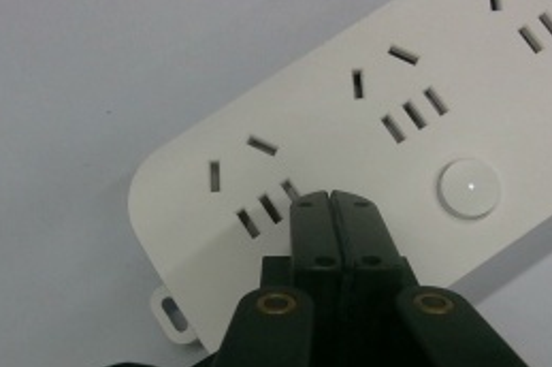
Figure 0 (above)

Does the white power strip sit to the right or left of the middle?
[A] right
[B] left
[A]
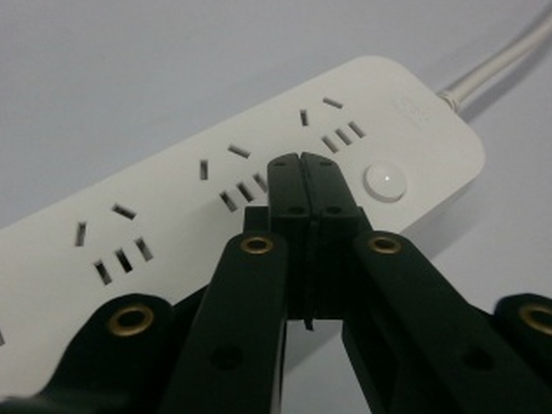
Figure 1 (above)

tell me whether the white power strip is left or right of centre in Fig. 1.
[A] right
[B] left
[B]
